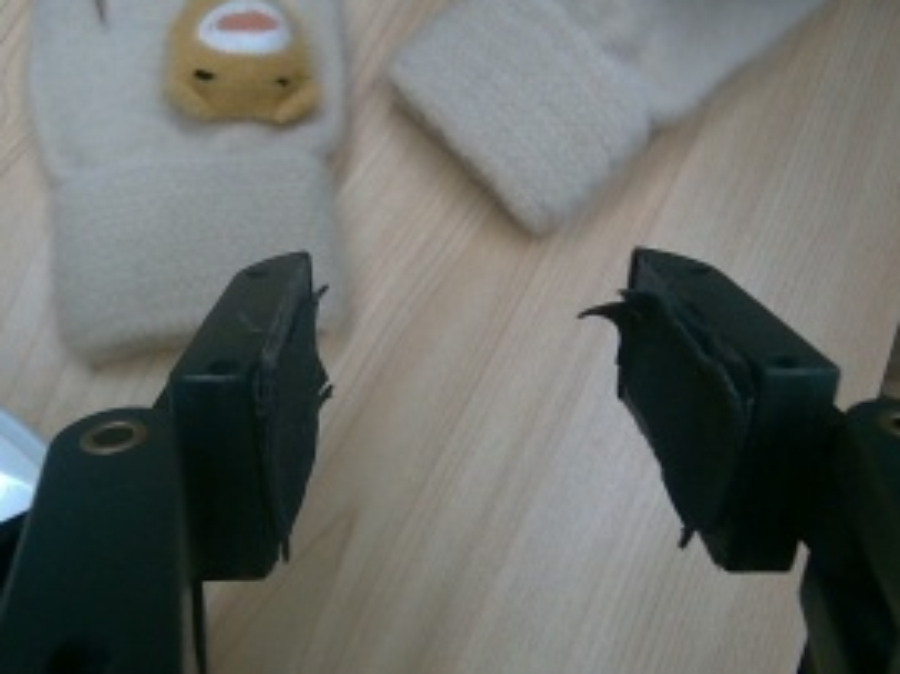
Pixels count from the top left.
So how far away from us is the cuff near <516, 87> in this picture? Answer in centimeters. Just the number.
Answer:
21.7
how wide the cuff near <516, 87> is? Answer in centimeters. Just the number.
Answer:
7.2
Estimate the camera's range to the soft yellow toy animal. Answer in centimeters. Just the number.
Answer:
19.8
